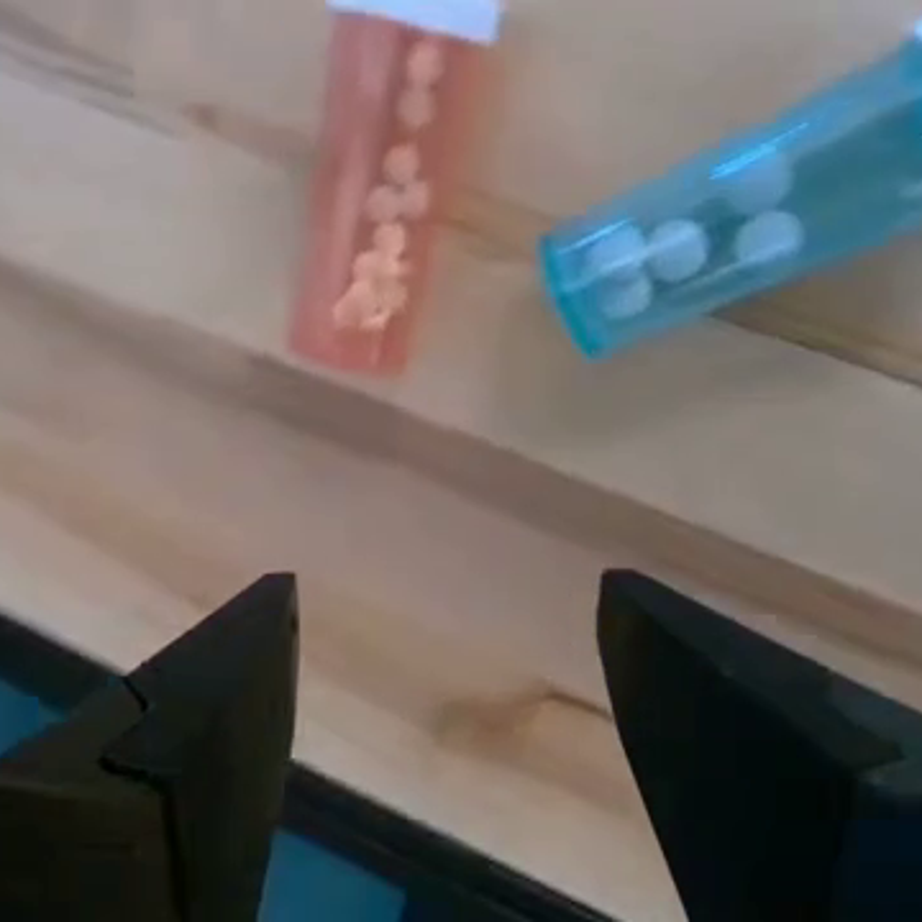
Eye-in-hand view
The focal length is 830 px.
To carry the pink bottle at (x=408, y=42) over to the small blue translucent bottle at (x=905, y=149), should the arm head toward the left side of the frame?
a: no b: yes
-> a
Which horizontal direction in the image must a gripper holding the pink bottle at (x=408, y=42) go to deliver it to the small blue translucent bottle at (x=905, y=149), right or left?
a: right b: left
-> a
